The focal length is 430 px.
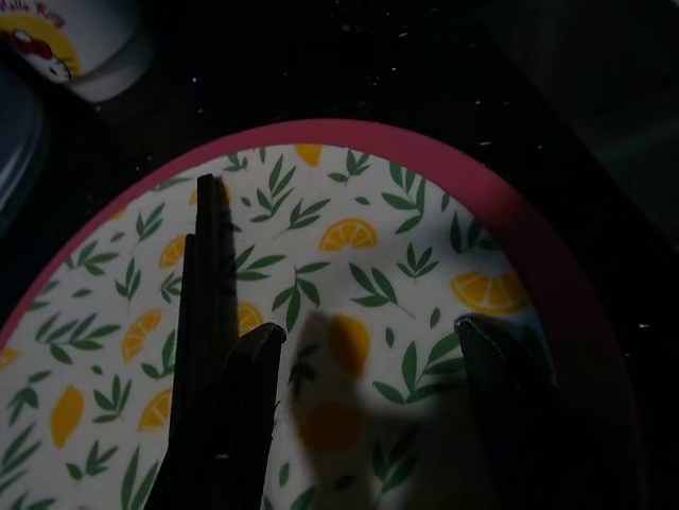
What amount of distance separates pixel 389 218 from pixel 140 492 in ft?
0.38

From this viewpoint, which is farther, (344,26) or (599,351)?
(344,26)

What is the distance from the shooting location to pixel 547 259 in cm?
11.6

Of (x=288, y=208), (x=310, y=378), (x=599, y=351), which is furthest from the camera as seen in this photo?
(x=288, y=208)

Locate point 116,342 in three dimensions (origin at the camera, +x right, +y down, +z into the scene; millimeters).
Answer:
(-85, 33, 158)

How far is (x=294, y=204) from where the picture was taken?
0.16m

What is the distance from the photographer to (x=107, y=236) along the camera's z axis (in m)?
0.18

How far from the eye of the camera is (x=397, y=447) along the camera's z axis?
4.41 inches

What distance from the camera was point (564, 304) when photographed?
4.31 inches

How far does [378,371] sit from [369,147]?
79mm

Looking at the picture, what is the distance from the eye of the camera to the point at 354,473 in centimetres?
11.2

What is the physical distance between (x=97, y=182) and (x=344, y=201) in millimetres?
171

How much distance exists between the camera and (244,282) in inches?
6.02

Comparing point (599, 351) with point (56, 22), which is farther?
point (56, 22)

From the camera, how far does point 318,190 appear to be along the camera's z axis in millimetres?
159

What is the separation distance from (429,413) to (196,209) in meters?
0.12

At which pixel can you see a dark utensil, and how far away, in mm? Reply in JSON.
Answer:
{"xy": [206, 319], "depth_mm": 132}

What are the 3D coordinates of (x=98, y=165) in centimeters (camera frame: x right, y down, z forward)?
(-14.8, -5.3, 25.3)
